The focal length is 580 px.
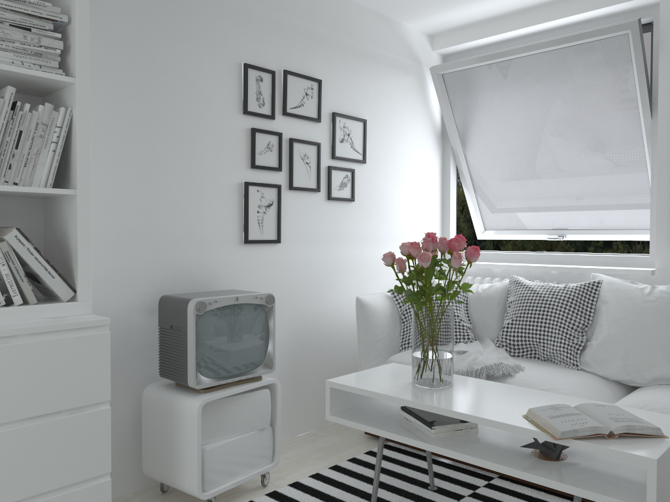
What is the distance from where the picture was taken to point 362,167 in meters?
3.52

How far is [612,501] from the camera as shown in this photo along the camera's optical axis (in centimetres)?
159

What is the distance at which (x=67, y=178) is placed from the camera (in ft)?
6.66

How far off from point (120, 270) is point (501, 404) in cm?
159

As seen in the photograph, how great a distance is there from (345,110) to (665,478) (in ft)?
8.10

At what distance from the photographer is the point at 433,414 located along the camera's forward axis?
2215 mm

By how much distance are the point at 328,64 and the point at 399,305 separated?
1.43 meters

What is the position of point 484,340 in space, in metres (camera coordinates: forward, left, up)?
(3.23, -0.83, -0.50)

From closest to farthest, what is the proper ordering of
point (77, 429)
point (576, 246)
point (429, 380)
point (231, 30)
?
point (77, 429)
point (429, 380)
point (231, 30)
point (576, 246)

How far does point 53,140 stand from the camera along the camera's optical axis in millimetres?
1959

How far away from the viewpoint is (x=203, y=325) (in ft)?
7.46

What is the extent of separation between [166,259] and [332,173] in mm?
1154

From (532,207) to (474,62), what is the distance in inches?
42.2

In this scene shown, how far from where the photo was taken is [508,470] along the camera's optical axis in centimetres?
180

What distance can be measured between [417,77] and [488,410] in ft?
8.59

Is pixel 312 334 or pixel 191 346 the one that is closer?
pixel 191 346

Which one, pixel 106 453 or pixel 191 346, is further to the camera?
pixel 191 346

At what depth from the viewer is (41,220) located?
7.14 feet

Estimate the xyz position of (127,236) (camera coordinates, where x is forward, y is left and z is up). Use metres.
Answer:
(2.43, 0.87, 0.06)

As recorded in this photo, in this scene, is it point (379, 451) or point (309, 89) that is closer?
point (379, 451)

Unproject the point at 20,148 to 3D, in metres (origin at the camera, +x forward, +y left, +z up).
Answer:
(1.88, 1.02, 0.33)

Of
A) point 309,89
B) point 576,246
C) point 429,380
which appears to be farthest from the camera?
point 576,246

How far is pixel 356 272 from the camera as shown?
3501 millimetres
